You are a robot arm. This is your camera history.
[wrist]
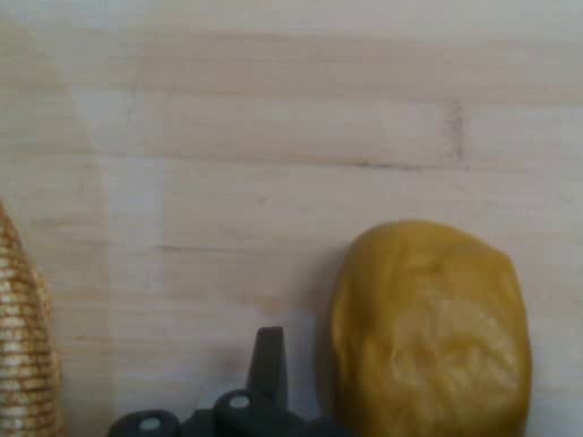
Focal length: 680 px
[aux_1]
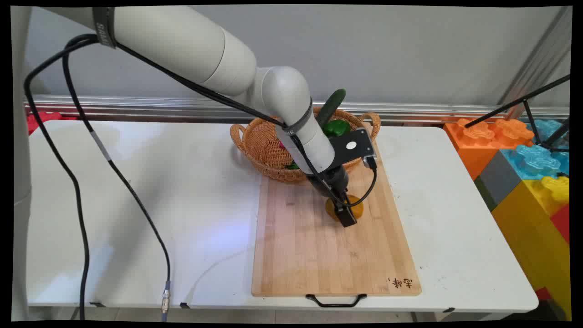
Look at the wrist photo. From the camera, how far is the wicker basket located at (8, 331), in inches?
Approximately 6.3 in.
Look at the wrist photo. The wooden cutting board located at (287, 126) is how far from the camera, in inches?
Approximately 9.5 in.
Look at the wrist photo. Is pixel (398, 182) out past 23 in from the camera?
No.
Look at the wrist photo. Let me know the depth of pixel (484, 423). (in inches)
Approximately 6.8 in.
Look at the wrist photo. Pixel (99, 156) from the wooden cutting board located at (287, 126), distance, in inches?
Approximately 2.6 in.
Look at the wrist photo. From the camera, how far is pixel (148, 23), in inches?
Approximately 9.9 in.
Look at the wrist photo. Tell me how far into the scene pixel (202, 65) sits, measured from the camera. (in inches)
Approximately 9.7 in.
